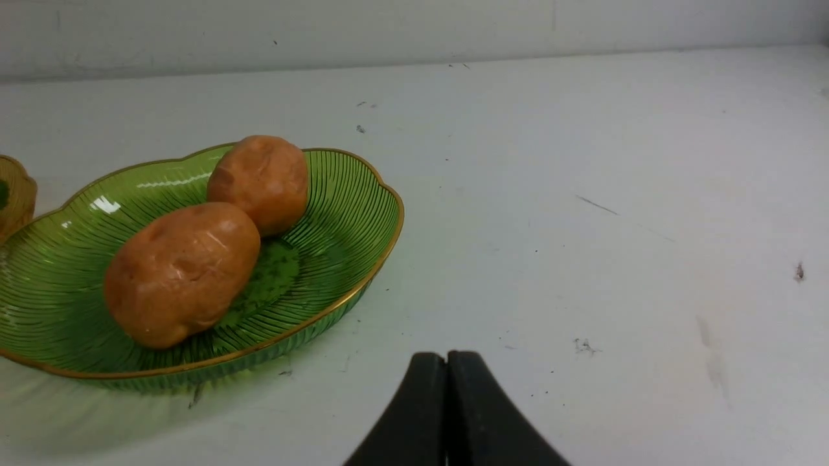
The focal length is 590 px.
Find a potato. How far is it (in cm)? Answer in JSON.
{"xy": [179, 269], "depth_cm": 30.9}
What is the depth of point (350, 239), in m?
0.40
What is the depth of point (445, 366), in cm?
10.8
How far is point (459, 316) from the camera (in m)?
0.35
